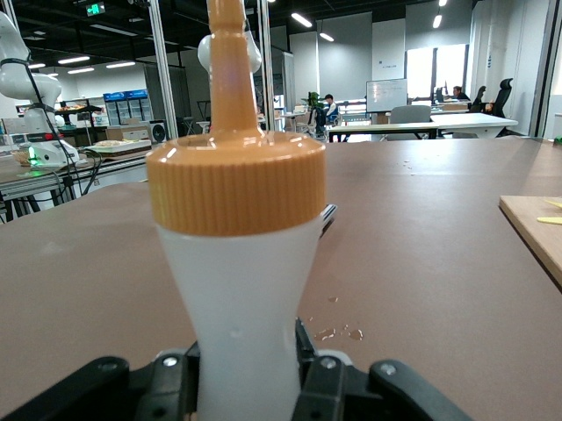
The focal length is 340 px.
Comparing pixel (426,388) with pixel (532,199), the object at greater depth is pixel (532,199).
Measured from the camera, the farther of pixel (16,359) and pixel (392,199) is pixel (392,199).
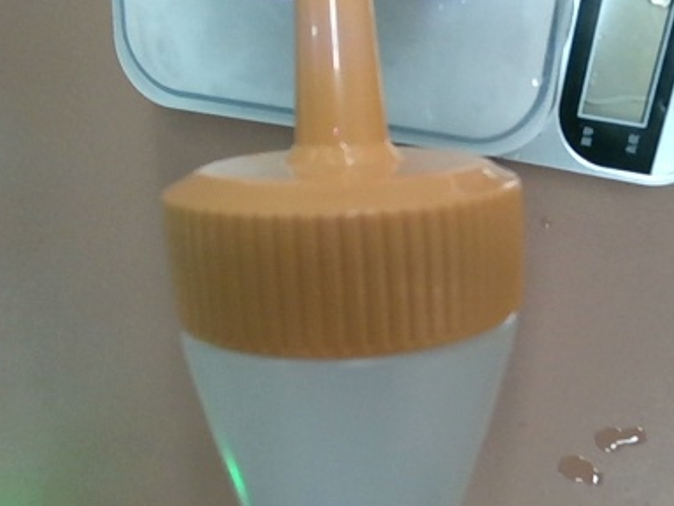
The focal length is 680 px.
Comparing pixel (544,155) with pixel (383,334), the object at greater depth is pixel (544,155).
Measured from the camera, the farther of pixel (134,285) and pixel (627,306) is pixel (134,285).
